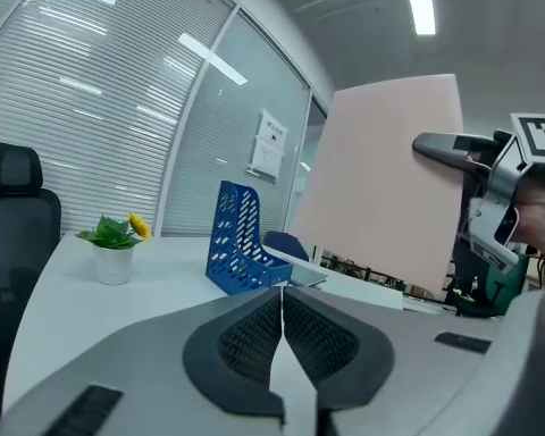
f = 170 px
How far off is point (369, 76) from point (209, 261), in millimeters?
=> 3374
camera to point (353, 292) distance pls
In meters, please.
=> 0.577
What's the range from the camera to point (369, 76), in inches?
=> 79.8
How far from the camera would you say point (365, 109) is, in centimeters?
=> 22.8
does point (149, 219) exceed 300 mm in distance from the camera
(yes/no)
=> Yes
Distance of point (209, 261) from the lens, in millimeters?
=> 501
